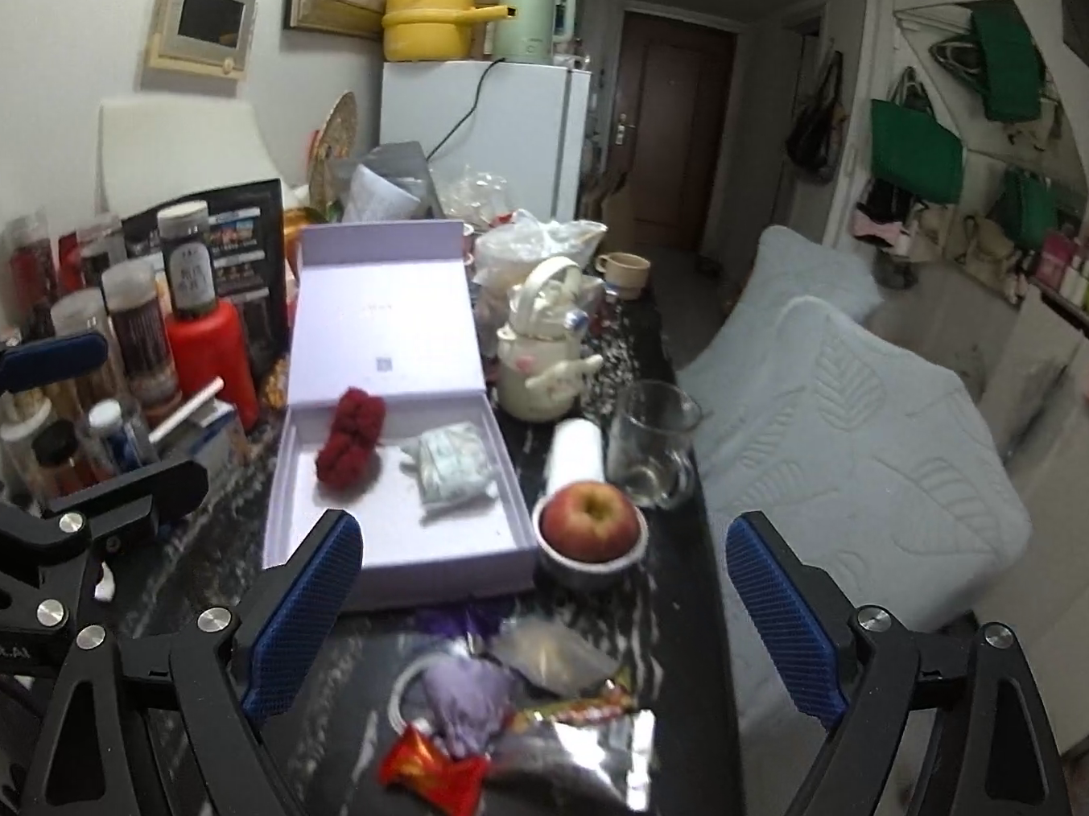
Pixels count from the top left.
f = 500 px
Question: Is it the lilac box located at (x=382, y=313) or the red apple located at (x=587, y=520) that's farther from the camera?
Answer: the lilac box

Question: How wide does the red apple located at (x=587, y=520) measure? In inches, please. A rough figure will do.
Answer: 3 in

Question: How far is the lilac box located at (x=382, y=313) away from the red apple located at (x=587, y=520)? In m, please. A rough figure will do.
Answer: 0.37 m

